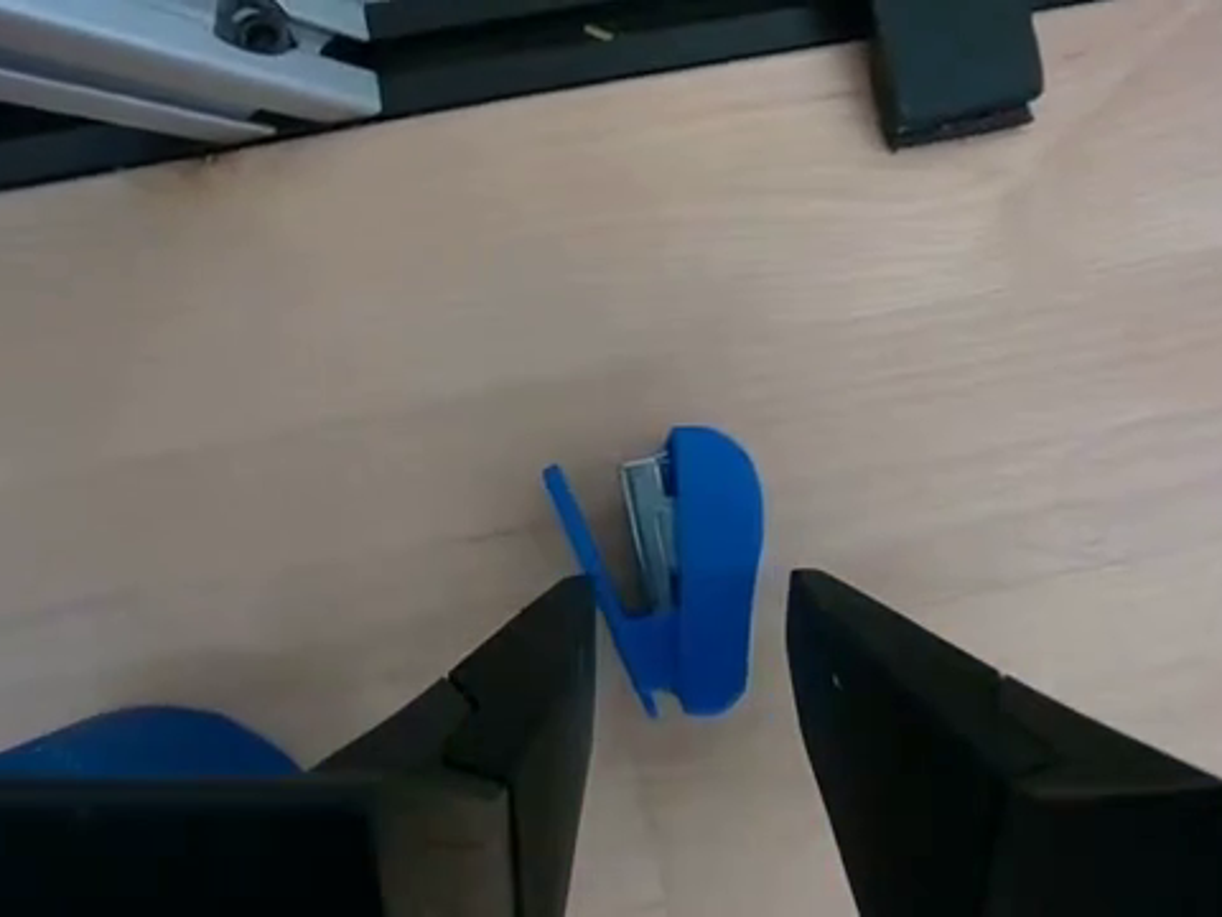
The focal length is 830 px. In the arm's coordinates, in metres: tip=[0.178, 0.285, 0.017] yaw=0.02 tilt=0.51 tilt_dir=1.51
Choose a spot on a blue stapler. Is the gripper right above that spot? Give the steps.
Blue stapler: pixel (703, 523)
Spot straight below the gripper: (684, 603)
Offset right in the picture ≈ 0.003 m
Offset up in the picture ≈ 0.011 m
Picture right, in the arm's axes = (cos(yaw), sin(yaw)) = (cos(0.02), sin(0.02)) = (1.000, 0.020)
Picture up, in the arm's axes = (-sin(yaw), cos(yaw)) = (-0.020, 1.000)
Move = offset right × picture right + offset up × picture up = 0.003 × (1.000, 0.020) + 0.011 × (-0.020, 1.000) = (0.003, 0.011) m
New position = tip + move = (0.178, 0.285) + (0.003, 0.011) = (0.181, 0.296) m
Distance to move = √(0.003² + 0.011²) = 0.011 m
Lined up (within 0.02 m)? 0.011 < 0.02, so yes
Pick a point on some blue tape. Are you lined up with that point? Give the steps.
Blue tape: pixel (120, 742)
Spot straight below the gripper: (684, 603)
Offset right in the picture ≈ -0.073 m
Offset up in the picture ≈ -0.019 m
Picture right, in the arm's axes = (cos(yaw), sin(yaw)) = (cos(0.02), sin(0.02)) = (1.000, 0.020)
Picture up, in the arm's axes = (-sin(yaw), cos(yaw)) = (-0.020, 1.000)
Move = offset right × picture right + offset up × picture up = -0.073 × (1.000, 0.020) + (-0.019) × (-0.020, 1.000) = (-0.073, -0.020) m
New position = tip + move = (0.178, 0.285) + (-0.073, -0.020) = (0.105, 0.265) m
Distance to move = √((-0.073)² + (-0.020)²) = 0.076 m
Lined up (within 0.02 m)? 0.076 ≥ 0.02, so no
